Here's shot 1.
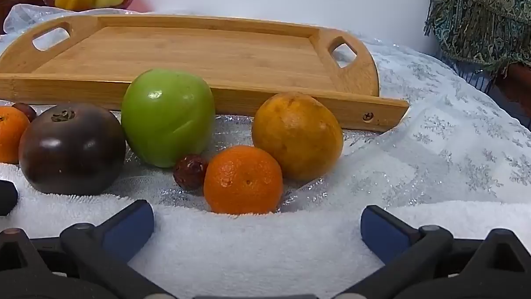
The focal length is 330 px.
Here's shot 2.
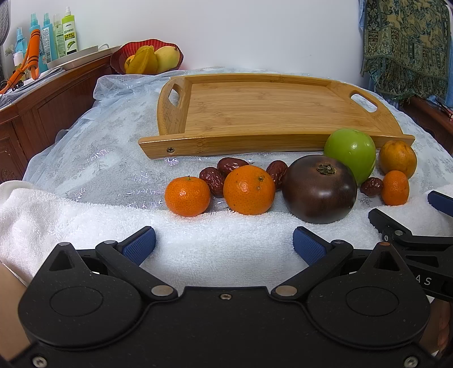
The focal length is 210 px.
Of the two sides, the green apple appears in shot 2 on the right.
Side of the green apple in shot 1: left.
